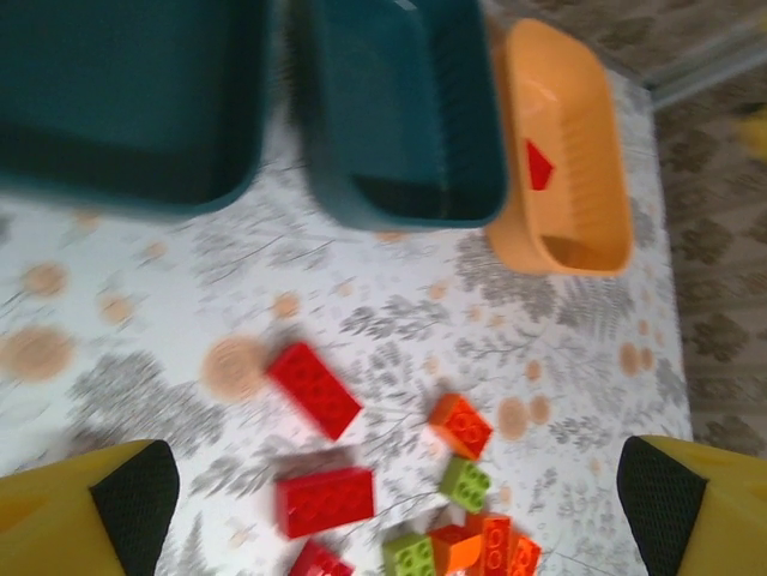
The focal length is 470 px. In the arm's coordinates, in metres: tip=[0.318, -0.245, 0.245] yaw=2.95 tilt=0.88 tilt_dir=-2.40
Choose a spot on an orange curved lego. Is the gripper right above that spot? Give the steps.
Orange curved lego: pixel (457, 546)
Going straight down, the gripper lands at: (172, 416)
Error right in the picture ≈ 0.197 m
Error up in the picture ≈ -0.099 m
Picture right, in the arm's axes = (cos(yaw), sin(yaw)) = (cos(2.95), sin(2.95)) = (-0.982, 0.190)
Picture up, in the arm's axes = (-sin(yaw), cos(yaw)) = (-0.190, -0.982)
Move = error right · picture right + error up · picture up = 0.197 · (-0.982, 0.190) + (-0.099) · (-0.190, -0.982) = (-0.175, 0.135) m
Target = tip + move = (0.318, -0.245) + (-0.175, 0.135) = (0.143, -0.110) m
Distance to move = √((-0.175)² + 0.135²) = 0.221 m
Lined up (within 0.02 m)? 0.221 ≥ 0.02, so no
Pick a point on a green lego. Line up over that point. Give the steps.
Green lego: pixel (464, 485)
Going straight down, the gripper lands at: (172, 416)
Error right in the picture ≈ 0.212 m
Error up in the picture ≈ -0.060 m
Picture right, in the arm's axes = (cos(yaw), sin(yaw)) = (cos(2.95), sin(2.95)) = (-0.982, 0.190)
Picture up, in the arm's axes = (-sin(yaw), cos(yaw)) = (-0.190, -0.982)
Move = error right · picture right + error up · picture up = 0.212 · (-0.982, 0.190) + (-0.060) · (-0.190, -0.982) = (-0.197, 0.099) m
Target = tip + move = (0.318, -0.245) + (-0.197, 0.099) = (0.121, -0.146) m
Distance to move = √((-0.197)² + 0.099²) = 0.220 m
Lined up before the move (within 0.02 m)? 0.220 ≥ 0.02, so no
